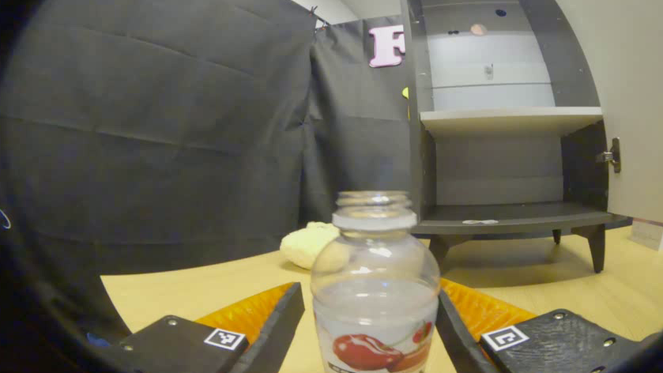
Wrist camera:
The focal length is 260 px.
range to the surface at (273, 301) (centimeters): 13
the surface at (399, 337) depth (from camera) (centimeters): 10
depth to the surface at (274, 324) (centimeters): 10
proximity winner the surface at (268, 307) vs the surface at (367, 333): surface at (367, 333)
